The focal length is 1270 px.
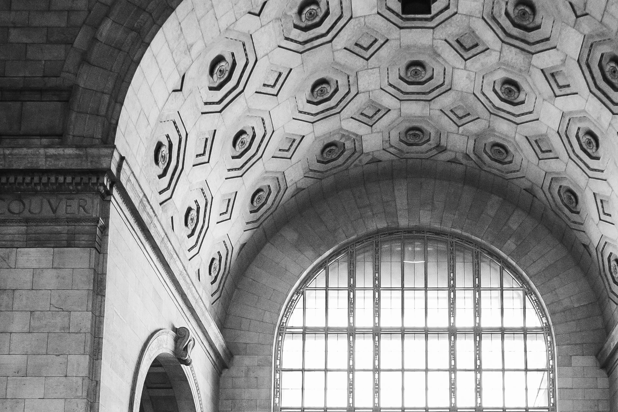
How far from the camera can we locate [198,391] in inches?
1138

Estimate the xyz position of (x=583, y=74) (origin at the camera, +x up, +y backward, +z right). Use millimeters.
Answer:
(2636, -25328, 5508)

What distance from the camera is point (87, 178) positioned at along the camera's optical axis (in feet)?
66.3

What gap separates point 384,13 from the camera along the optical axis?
2620 cm

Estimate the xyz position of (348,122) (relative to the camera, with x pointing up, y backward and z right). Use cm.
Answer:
(197, -3027, 96)

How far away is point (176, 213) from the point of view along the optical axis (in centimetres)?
2561

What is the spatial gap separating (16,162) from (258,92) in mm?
7336

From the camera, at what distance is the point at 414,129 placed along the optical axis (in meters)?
31.1

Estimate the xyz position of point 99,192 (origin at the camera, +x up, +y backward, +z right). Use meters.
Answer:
(0.20, -20.22, -3.24)

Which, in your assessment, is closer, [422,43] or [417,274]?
[422,43]

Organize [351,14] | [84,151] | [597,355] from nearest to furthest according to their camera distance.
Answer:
[84,151] → [351,14] → [597,355]

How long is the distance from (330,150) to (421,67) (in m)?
3.90

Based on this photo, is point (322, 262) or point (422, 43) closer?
point (422, 43)

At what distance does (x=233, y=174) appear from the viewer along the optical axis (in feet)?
92.9

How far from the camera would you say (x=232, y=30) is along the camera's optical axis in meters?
24.1

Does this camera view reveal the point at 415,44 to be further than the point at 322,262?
No

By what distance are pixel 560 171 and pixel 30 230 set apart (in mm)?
13881

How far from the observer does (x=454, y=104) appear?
29.6 metres

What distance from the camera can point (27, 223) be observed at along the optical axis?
20200mm

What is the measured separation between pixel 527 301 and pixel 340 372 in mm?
5273

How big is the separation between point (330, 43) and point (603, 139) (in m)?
6.05

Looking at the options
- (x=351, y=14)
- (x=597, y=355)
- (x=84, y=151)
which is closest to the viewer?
(x=84, y=151)

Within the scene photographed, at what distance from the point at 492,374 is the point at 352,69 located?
9.39 meters
